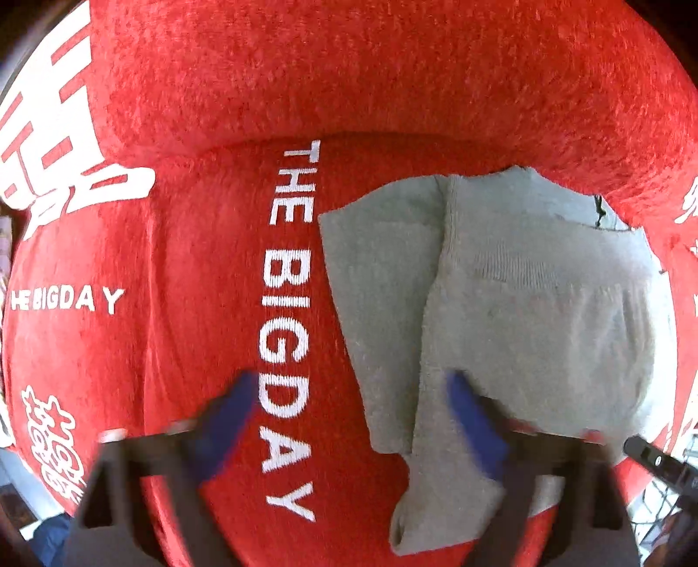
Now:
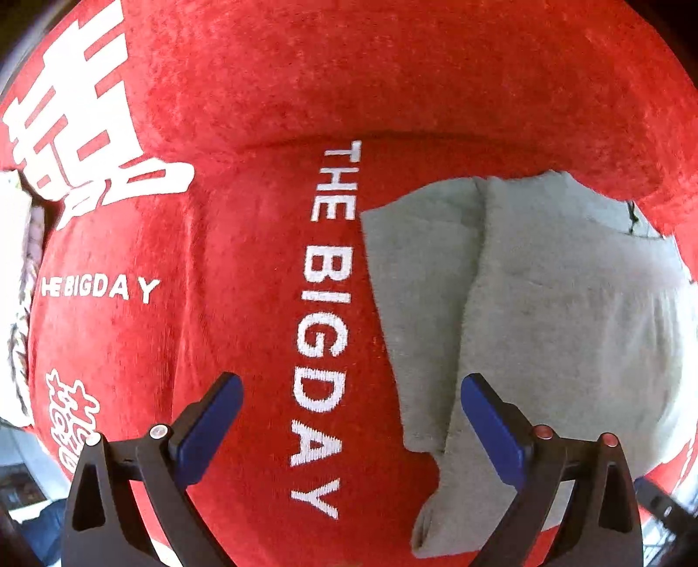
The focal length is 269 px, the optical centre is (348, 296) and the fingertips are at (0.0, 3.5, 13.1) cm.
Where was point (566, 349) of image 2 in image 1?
[533, 347]
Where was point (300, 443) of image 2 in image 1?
[269, 449]
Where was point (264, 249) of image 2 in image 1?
[224, 255]
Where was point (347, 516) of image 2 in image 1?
[323, 518]
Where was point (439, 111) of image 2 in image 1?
[400, 111]
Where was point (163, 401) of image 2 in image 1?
[135, 413]
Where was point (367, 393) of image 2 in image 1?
[331, 397]
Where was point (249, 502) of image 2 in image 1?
[228, 510]
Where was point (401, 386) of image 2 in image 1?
[365, 390]
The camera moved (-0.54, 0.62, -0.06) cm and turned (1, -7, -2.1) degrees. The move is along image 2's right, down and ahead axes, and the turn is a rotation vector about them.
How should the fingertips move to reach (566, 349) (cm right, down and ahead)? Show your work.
Match in image 1: (533, 347)
Lens distortion: too large to triangulate
Estimated depth ~ 14.1 cm
Right of the camera ~ 15.5 cm
Down from the camera ~ 3.7 cm
From the fingertips = (right, down, depth) - fingertips = (15.5, 3.7, 14.1) - (0.0, 3.5, 13.1) = (15.5, 0.2, 1.0) cm
Between the fingers? no
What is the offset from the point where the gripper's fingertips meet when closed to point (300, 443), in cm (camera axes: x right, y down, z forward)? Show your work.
Match in image 1: (269, 449)
Lens distortion: too large to triangulate
Estimated depth ~ 16.5 cm
Right of the camera ~ -3.4 cm
Down from the camera ~ 10.2 cm
From the fingertips = (right, down, depth) - fingertips = (-3.4, 10.2, 16.5) - (0.0, 3.5, 13.1) = (-3.4, 6.7, 3.4) cm
Between the fingers? no
